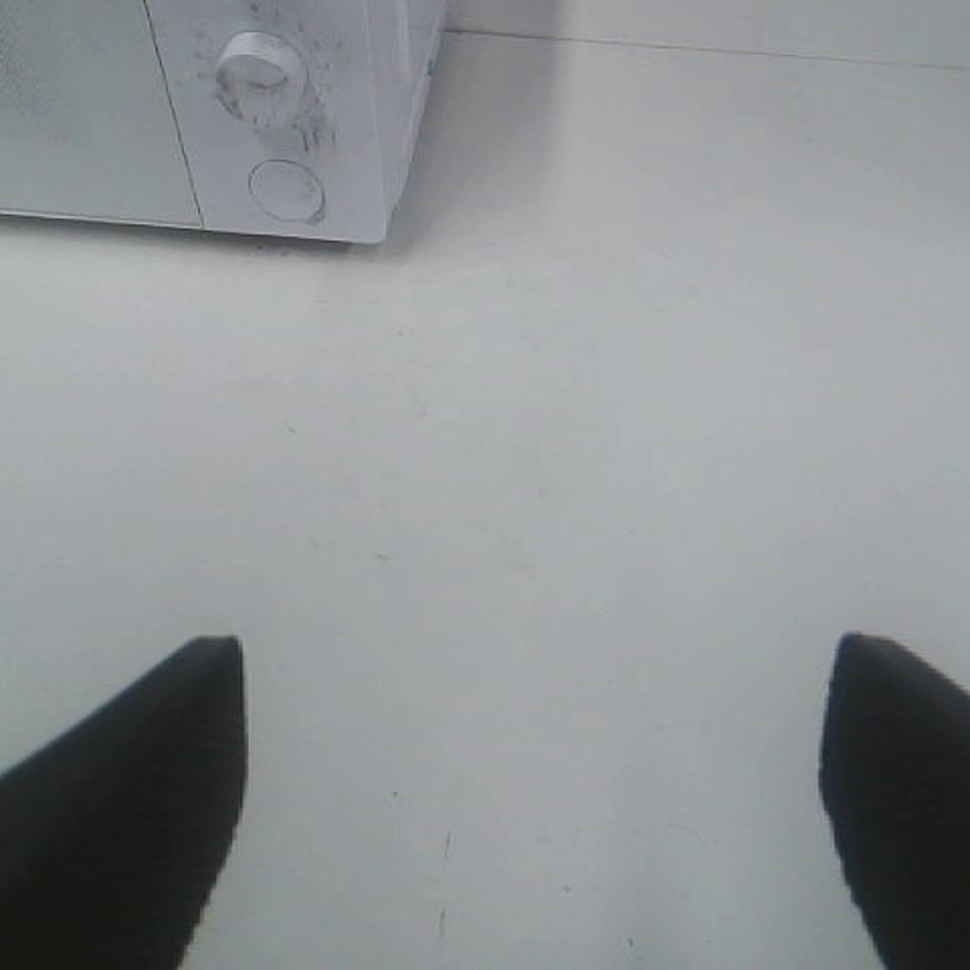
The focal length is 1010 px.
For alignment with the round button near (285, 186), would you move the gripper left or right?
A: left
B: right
A
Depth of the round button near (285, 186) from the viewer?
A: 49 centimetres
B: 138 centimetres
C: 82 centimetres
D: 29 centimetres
A
